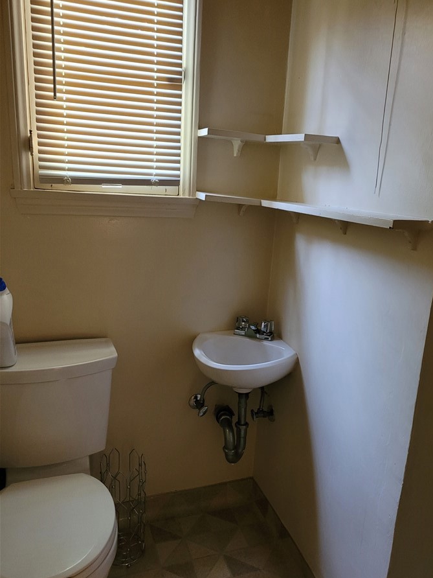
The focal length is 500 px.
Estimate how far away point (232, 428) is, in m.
1.827
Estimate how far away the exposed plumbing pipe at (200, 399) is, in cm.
183.6
